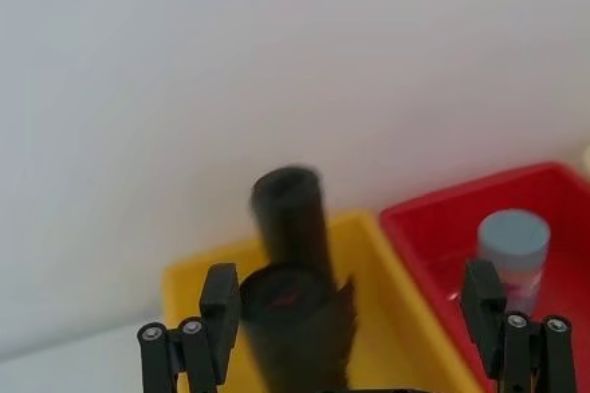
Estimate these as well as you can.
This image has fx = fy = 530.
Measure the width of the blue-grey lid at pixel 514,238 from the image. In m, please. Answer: Probably around 0.050 metres.
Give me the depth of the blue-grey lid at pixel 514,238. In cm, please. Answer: It's roughly 38.9 centimetres from the lens.
